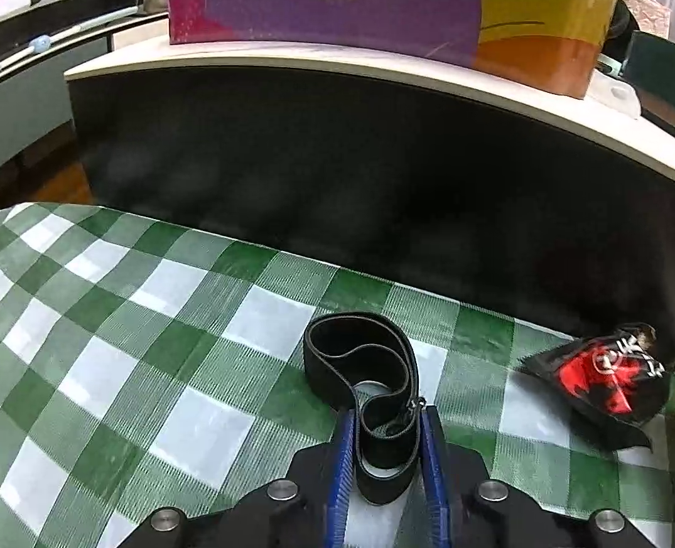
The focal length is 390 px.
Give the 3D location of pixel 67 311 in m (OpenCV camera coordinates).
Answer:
(-0.141, 0.014, 0.164)

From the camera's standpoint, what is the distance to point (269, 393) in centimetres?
13.9

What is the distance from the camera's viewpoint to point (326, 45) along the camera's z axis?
0.518 ft

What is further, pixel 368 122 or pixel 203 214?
pixel 203 214

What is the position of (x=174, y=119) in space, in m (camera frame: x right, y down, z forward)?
(-0.084, -0.080, 0.174)

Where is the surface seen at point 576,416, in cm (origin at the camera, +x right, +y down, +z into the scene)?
(9.9, 5.8, 13.0)

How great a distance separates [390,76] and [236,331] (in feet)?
0.39

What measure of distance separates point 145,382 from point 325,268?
3.87 inches

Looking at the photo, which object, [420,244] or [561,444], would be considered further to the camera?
[420,244]

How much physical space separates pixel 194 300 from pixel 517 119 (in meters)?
0.15

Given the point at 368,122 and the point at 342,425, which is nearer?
the point at 342,425

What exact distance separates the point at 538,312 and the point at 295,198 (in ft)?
0.41

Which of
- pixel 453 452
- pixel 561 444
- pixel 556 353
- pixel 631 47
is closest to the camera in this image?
pixel 453 452

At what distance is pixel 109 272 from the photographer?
186 mm

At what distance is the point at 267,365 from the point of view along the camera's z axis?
0.15m

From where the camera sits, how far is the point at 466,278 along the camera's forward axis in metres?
0.17

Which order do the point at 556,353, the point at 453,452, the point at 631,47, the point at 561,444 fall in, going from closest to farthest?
the point at 453,452, the point at 561,444, the point at 556,353, the point at 631,47

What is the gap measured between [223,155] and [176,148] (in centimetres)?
3.2

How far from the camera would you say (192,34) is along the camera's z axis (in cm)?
18.1

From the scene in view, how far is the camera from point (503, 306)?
17.0cm

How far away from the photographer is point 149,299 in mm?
172

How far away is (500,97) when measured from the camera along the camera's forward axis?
0.12 metres

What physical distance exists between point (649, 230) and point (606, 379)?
64 mm
